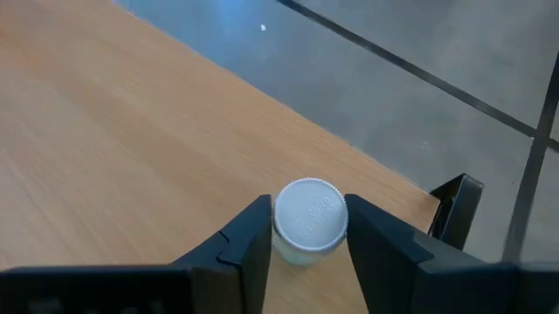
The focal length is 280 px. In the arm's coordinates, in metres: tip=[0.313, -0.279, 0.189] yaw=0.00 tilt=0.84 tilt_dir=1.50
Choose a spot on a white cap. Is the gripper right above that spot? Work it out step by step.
White cap: at (309, 206)
Where the gripper would land: (313, 206)
Offset right in the image ≈ -0.004 m
Offset up in the image ≈ -0.004 m
Image right, in the arm's axes = (cos(yaw), sin(yaw)) = (cos(0.00), sin(0.00)) = (1.000, 0.000)
Image up, in the arm's axes = (-sin(yaw), cos(yaw)) = (0.000, 1.000)
Move = offset right · image right + offset up · image up = -0.004 · (1.000, 0.000) + (-0.004) · (0.000, 1.000) = (-0.004, -0.004) m
New position = tip + move = (0.313, -0.279) + (-0.004, -0.004) = (0.309, -0.283) m
Length of the move = √((-0.004)² + (-0.004)²) = 0.006 m
Lined up (within 0.02 m)? 0.006 < 0.02, so yes
